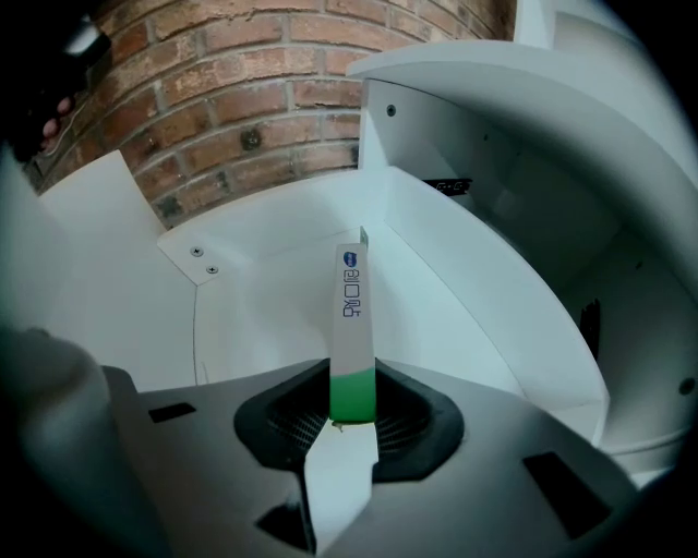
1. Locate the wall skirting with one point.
I'd need a view that shows the wall skirting, and this one doesn't.
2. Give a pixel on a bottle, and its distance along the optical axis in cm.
This photo doesn't show any bottle.
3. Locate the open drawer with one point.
<274, 315>
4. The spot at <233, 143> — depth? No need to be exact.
~19 centimeters
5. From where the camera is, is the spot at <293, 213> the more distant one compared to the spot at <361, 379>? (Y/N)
Y
